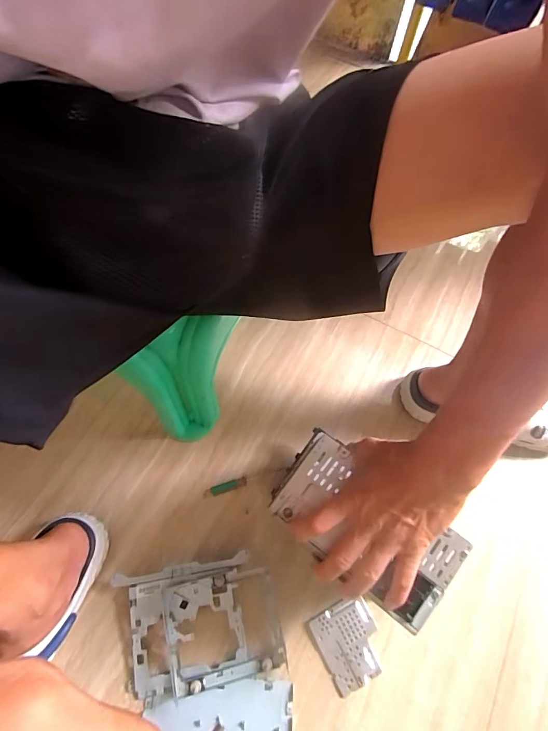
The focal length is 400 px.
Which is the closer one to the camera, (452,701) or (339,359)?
(452,701)

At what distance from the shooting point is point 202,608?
0.505 metres

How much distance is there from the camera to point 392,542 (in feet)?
1.130

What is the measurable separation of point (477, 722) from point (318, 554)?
321 millimetres

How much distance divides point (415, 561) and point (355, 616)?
0.756ft

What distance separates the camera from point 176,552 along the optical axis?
54.0cm

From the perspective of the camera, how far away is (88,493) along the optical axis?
0.567m

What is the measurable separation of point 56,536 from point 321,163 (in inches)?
19.00

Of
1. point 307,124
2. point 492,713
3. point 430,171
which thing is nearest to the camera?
point 430,171

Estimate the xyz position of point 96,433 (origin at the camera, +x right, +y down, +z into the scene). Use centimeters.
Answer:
(-27.3, 10.5, 61.6)

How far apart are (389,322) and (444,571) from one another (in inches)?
17.13

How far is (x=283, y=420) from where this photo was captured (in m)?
0.630

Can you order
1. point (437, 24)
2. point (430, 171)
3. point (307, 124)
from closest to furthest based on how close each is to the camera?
1. point (430, 171)
2. point (307, 124)
3. point (437, 24)

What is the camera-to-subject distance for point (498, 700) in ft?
1.606

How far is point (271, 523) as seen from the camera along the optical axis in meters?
0.566

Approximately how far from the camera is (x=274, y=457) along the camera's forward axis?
605 mm

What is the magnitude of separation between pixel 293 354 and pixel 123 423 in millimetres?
295

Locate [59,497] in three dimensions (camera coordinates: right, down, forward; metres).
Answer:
(-0.302, 0.185, 0.563)

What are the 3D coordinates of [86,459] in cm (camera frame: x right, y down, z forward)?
(-27.7, 13.9, 59.2)

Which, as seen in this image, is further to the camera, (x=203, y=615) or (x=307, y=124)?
(x=203, y=615)

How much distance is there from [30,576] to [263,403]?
0.363 metres

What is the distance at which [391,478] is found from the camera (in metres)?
0.347

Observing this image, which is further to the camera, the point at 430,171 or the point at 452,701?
the point at 452,701
